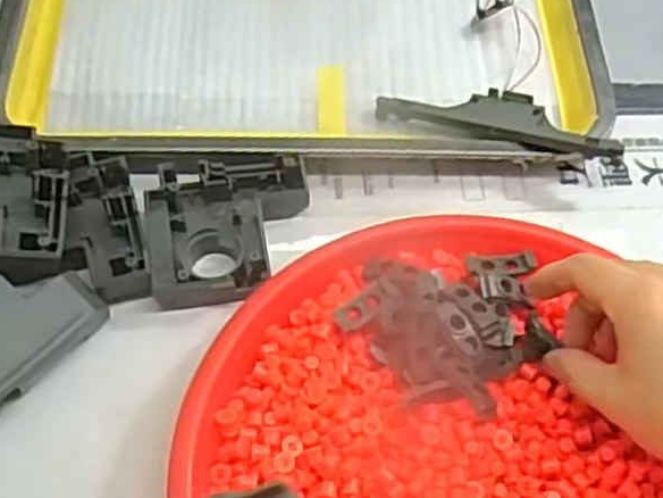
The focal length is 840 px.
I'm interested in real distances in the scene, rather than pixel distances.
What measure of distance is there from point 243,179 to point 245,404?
134 millimetres

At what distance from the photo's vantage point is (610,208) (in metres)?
0.467

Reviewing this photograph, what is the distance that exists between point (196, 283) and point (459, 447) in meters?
0.149

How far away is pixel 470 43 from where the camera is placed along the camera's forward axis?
0.526 m

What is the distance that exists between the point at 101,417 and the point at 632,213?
0.984ft

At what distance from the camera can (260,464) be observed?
0.353m

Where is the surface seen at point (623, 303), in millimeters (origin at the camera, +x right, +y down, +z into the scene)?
(115, 21, 323)

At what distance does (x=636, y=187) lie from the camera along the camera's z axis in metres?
0.475

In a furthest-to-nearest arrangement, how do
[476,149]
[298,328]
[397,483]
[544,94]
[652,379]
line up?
1. [544,94]
2. [476,149]
3. [298,328]
4. [397,483]
5. [652,379]

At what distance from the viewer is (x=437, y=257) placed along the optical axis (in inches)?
16.38

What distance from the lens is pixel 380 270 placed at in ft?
1.318

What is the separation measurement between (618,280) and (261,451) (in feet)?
0.538

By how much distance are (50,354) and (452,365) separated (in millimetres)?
185

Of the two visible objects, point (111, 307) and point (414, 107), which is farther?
point (414, 107)

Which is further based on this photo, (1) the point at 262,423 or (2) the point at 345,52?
(2) the point at 345,52

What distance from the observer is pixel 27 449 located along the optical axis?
0.380 meters

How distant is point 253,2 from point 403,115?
13.3 cm

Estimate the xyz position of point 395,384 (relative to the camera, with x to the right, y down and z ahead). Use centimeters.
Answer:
(2.9, 6.1, 37.0)

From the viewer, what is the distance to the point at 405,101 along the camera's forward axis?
19.10 inches

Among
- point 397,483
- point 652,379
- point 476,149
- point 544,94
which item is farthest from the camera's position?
point 544,94

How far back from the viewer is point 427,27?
1.750 ft

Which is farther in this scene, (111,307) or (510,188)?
(510,188)

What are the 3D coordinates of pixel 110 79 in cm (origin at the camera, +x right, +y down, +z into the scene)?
(-12.7, -9.7, 50.4)
